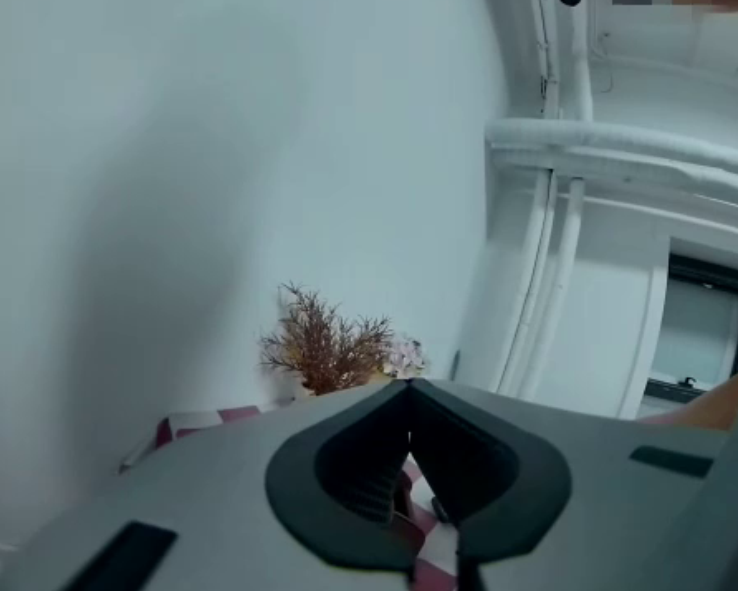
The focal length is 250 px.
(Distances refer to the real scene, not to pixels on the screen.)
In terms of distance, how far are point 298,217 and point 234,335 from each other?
9.72 inches

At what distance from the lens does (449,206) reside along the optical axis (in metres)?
0.928

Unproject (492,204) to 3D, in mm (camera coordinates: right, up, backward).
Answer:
(760, 561, -1359)

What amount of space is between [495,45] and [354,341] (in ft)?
5.507

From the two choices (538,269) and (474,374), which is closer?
(538,269)

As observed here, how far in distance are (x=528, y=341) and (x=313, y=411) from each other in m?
1.345

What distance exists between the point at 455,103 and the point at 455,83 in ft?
0.267

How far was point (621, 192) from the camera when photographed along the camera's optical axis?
93.6 centimetres

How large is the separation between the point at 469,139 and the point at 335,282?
888 mm

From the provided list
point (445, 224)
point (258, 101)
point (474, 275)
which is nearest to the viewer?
point (258, 101)

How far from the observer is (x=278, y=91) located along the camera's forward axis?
34.1 cm

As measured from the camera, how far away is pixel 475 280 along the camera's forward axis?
145.9cm

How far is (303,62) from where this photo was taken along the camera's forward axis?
0.342 metres

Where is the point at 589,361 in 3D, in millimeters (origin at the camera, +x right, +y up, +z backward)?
(1176, -404, -1044)

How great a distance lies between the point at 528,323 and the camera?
1124 mm

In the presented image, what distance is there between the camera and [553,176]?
105.3cm

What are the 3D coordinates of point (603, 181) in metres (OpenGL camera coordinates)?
(1.257, 0.595, -0.907)

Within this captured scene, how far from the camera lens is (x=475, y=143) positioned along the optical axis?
0.974m

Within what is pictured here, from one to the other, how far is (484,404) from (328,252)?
0.499 m

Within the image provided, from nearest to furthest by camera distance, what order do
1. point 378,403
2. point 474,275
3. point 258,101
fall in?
point 378,403, point 258,101, point 474,275

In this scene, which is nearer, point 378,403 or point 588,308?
point 378,403

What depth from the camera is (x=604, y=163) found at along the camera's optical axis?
2.622ft

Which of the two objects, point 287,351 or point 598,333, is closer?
point 287,351
